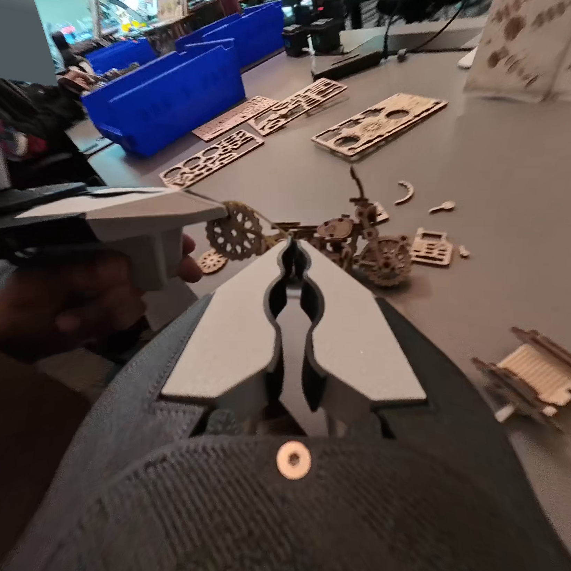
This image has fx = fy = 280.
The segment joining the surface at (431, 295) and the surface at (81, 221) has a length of 21.5 cm.
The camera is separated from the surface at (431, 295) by 19.9 cm.
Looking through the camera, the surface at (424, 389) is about 6.7 cm away.
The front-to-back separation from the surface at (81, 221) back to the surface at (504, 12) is 14.8 cm.
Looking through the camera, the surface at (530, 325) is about 16.8 cm away.
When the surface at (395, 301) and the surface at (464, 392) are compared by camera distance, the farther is the surface at (395, 301).
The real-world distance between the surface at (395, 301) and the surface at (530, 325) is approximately 8.0 cm.
